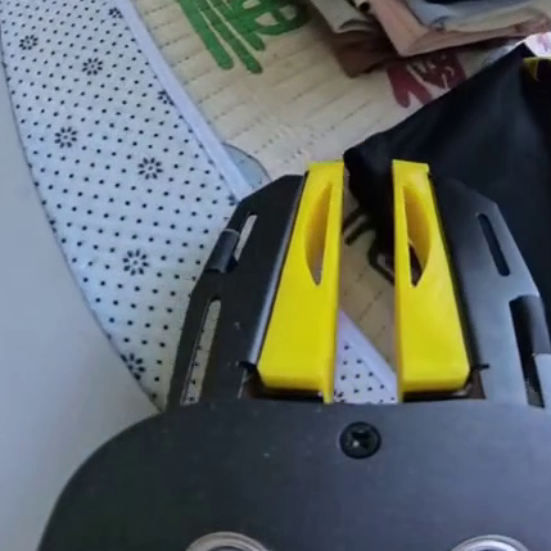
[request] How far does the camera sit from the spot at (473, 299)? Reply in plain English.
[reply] The spot at (473, 299) is at a depth of 7.1 cm.
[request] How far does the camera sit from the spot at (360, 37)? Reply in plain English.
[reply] The spot at (360, 37) is at a depth of 16.9 cm.
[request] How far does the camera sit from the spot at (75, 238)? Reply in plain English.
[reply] The spot at (75, 238) is at a depth of 13.0 cm.
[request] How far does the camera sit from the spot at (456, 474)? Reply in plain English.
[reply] The spot at (456, 474) is at a depth of 4.8 cm.
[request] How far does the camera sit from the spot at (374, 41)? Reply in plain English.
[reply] The spot at (374, 41) is at a depth of 17.2 cm.
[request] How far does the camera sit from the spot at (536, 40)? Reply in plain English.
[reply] The spot at (536, 40) is at a depth of 27.2 cm.
